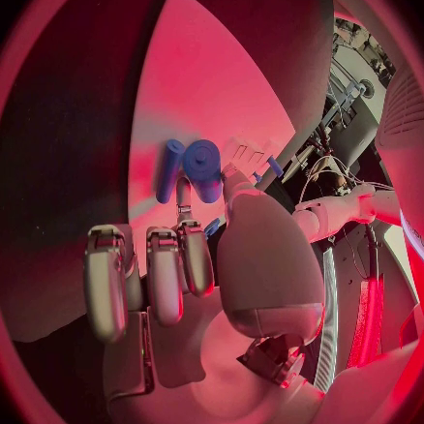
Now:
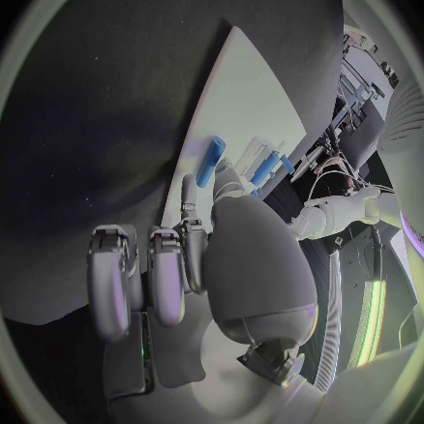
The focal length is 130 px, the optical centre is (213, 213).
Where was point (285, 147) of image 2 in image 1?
[271, 148]
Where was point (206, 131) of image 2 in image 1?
[161, 133]
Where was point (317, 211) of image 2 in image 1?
[309, 214]
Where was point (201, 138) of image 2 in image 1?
[156, 143]
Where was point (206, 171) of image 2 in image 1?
[167, 183]
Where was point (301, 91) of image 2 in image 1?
[287, 82]
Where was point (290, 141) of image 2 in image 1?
[278, 141]
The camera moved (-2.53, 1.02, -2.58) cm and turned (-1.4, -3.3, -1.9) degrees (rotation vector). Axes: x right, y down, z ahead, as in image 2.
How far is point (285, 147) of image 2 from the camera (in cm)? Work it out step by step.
Match in image 1: (271, 148)
Lens distortion: too large to triangulate
Estimated depth ≈ 25.6 cm
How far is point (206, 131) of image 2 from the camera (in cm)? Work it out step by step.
Match in image 1: (161, 133)
Lens distortion: too large to triangulate
Estimated depth ≈ 10.9 cm
